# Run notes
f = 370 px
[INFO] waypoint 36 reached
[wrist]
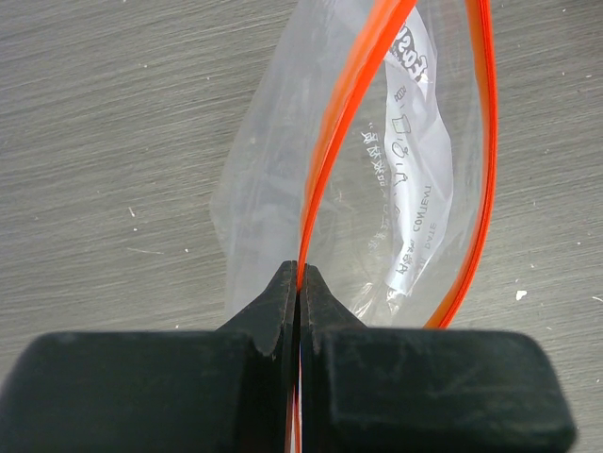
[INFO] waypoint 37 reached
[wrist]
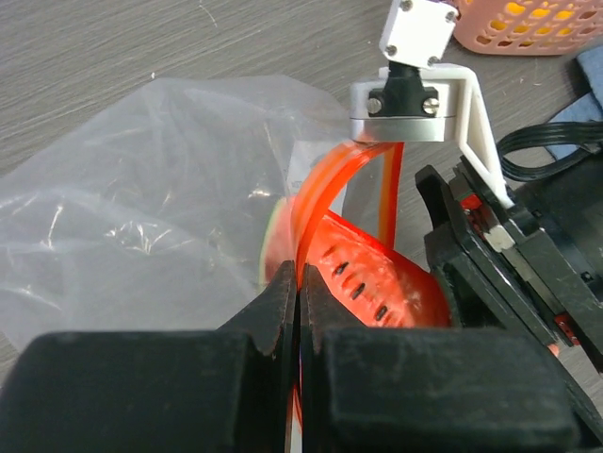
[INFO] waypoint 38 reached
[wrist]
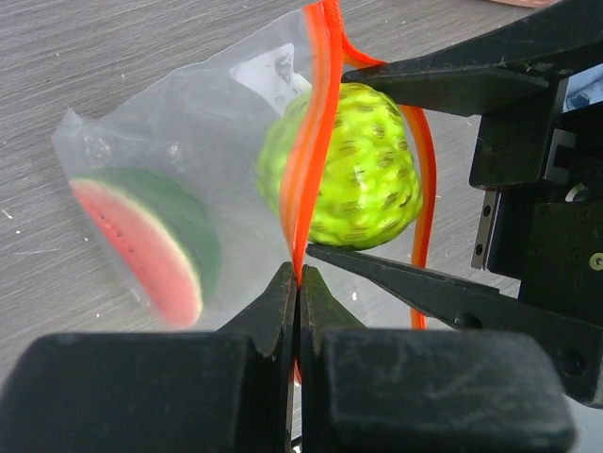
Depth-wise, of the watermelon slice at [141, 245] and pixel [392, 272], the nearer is pixel [392, 272].
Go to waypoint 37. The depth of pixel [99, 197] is three hundred seventeen millimetres.
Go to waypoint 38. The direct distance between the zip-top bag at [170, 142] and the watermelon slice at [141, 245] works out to one hundred two millimetres.
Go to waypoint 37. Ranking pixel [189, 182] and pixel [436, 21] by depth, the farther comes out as pixel [189, 182].
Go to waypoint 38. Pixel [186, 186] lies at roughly three hundred sixty-one millimetres from the camera.
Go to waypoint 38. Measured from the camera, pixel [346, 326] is eighty-four millimetres away.
